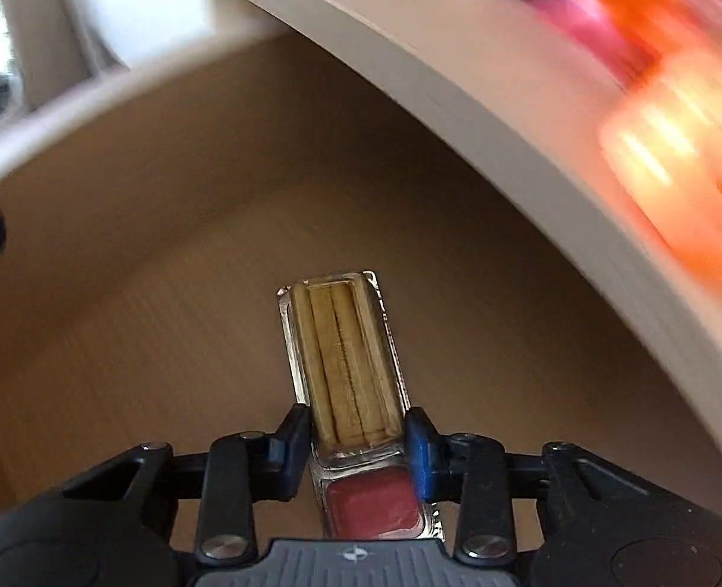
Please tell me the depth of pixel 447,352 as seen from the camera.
It's 220 mm away.

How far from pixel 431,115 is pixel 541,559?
Roughly 93 mm in a straight line.

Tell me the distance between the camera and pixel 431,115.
Maybe 99 mm.

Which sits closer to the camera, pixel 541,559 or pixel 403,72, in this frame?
Pixel 541,559, by the look of it.

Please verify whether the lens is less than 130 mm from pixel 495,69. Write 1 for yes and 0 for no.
1

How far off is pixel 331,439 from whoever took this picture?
The camera is 122 mm from pixel 331,439.

